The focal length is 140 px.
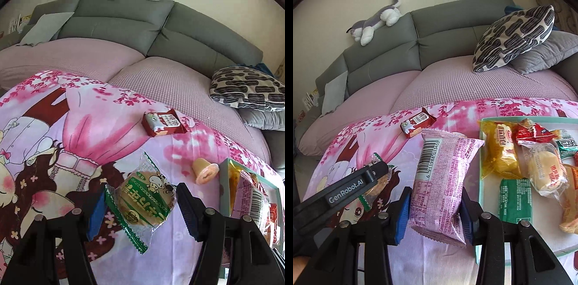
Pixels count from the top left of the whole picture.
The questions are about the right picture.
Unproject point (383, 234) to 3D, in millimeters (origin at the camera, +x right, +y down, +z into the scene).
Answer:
(-30, 52, 59)

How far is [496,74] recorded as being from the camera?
1.252 feet

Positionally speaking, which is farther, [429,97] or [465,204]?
[429,97]

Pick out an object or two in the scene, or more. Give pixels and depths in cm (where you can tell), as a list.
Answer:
- teal-rimmed tray [480,175]: 16.6 cm
- grey pillow [546,52]
- plush toy [375,22]
- green pack [514,199]: 12.9 cm
- yellow pack [500,149]: 16.0 cm
- pink snack pack [443,175]: 10.2 cm

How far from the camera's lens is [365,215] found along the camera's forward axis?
0.202 metres

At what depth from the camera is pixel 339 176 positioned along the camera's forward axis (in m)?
0.280

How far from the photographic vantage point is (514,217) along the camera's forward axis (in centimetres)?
11.6

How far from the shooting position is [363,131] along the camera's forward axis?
39.8 cm

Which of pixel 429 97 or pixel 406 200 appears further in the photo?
pixel 429 97

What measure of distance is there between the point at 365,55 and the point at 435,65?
68.7 centimetres

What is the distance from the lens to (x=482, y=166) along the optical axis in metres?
0.174

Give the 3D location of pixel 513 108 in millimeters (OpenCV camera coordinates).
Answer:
(180, -82, 267)

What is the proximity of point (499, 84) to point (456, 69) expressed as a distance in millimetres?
220

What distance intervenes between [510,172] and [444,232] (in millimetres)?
122

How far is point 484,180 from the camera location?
0.186 m

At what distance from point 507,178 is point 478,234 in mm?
122

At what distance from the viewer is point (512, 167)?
0.156m

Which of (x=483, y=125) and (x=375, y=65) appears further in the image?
(x=375, y=65)
